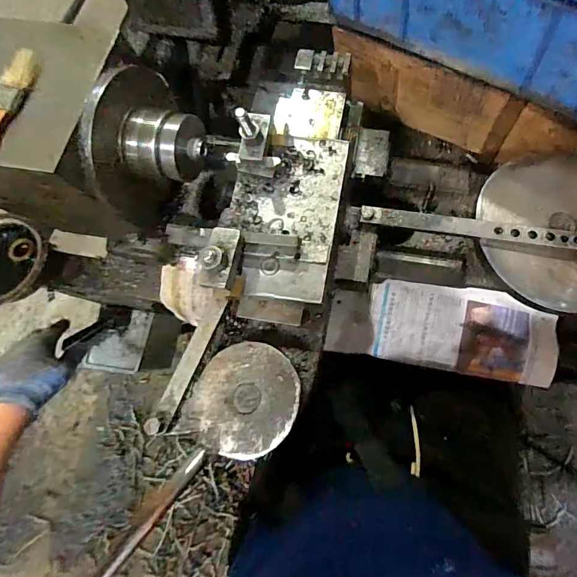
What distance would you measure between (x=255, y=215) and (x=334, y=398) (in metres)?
0.293

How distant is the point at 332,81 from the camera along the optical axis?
0.487 metres

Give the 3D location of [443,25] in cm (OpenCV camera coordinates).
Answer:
(17.0, -29.1, 39.9)

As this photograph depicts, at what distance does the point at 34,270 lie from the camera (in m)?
0.632

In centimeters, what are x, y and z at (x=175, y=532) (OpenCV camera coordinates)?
(-26.9, 60.9, 126.8)

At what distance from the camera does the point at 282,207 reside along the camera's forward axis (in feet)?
1.395

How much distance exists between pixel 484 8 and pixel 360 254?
0.284 metres

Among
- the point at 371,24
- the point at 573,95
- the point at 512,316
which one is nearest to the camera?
the point at 573,95

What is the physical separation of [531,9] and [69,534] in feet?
5.165

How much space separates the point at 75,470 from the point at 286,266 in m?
1.222

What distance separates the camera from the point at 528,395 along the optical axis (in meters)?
1.139

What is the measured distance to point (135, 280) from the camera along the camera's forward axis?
679 millimetres

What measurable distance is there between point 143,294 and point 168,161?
31.0cm

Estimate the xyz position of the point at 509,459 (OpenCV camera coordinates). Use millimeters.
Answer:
(276, 207, 519)

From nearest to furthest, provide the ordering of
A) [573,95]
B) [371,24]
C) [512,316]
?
[573,95] < [371,24] < [512,316]

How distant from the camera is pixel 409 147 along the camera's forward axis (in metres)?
0.611

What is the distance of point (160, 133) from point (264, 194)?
0.114 m

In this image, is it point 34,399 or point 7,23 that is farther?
point 34,399

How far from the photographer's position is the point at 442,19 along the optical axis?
39.2 cm

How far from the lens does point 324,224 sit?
0.413 metres

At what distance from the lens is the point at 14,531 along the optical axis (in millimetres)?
1336

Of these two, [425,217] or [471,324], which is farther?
[471,324]

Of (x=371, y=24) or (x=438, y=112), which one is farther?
(x=438, y=112)
